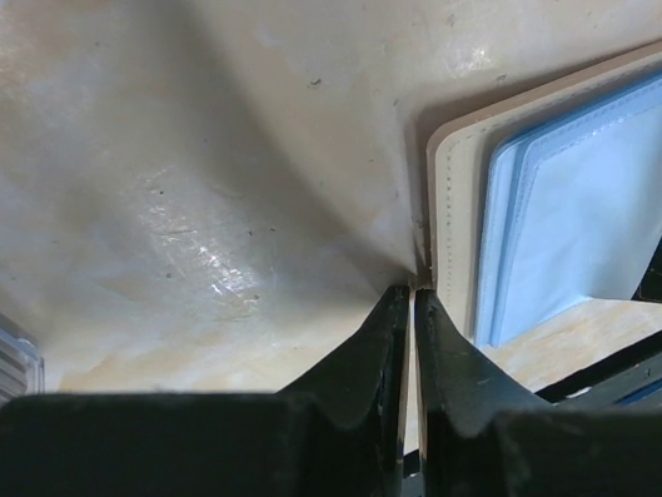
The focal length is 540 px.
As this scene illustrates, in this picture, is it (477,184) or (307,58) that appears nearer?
(307,58)

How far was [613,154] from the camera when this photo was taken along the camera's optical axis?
0.117 metres

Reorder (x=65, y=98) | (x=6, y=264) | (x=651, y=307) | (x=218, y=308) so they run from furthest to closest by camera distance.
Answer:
(x=651, y=307), (x=218, y=308), (x=6, y=264), (x=65, y=98)

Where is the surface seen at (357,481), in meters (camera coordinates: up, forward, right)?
(-0.022, 0.052, 0.003)

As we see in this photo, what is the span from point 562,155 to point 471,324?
6.9cm

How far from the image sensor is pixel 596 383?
0.294m

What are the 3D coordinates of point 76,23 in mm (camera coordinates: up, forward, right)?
(29, 73, -32)

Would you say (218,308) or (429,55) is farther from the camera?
(218,308)

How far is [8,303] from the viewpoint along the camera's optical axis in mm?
109

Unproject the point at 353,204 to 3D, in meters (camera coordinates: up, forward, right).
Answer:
(0.009, 0.115, 0.005)

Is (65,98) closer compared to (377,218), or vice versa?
(65,98)

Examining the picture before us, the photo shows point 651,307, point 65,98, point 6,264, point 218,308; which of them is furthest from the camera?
point 651,307

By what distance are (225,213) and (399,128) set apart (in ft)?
0.121

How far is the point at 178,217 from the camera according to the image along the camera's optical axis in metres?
0.104

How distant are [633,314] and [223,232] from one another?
0.652 feet

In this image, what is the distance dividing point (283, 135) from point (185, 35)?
0.024 metres

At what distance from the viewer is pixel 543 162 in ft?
0.368

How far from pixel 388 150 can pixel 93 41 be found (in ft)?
0.174

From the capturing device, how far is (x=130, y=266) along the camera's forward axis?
11.1 cm

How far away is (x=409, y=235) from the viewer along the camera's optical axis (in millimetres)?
130

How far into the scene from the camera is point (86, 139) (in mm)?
87

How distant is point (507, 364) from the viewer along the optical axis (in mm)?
221

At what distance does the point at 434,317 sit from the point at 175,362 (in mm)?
67
